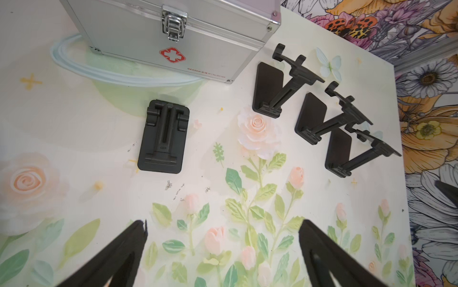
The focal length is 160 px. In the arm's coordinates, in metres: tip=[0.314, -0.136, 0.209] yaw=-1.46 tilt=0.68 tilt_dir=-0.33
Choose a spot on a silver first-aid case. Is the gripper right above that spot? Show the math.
Silver first-aid case: pixel (173, 37)
Spot straight below the gripper: (187, 184)
Error right in the image ≈ -0.033 m
Error up in the image ≈ 0.195 m
Image right, in the arm's axes = (cos(yaw), sin(yaw)) = (cos(-1.46), sin(-1.46)) = (0.111, -0.994)
Image up, in the arm's axes = (-sin(yaw), cos(yaw)) = (0.994, 0.111)
Move = error right × image right + error up × image up = -0.033 × (0.111, -0.994) + 0.195 × (0.994, 0.111) = (0.190, 0.054) m
Target = tip + move = (0.314, -0.136) + (0.190, 0.054) = (0.504, -0.082) m
Length of the move = √(0.190² + 0.054²) = 0.198 m
Lined up (within 0.02 m)? 0.198 ≥ 0.02, so no
